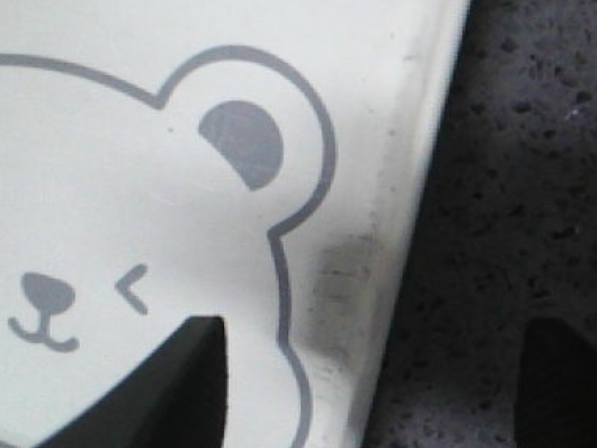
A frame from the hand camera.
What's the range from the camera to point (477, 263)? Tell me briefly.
The depth is 13.4 cm.
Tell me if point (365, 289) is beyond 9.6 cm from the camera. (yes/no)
yes
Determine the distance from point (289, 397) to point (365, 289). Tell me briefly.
Around 2.8 cm.
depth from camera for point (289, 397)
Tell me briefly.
The camera is 15.0 cm from point (289, 397).
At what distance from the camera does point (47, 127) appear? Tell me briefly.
Point (47, 127) sits about 14.9 cm away.
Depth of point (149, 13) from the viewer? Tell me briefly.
Roughly 13.6 cm.
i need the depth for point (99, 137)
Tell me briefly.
14.6 cm, roughly.
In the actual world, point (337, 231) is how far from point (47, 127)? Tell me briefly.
Looks like 5.8 cm.
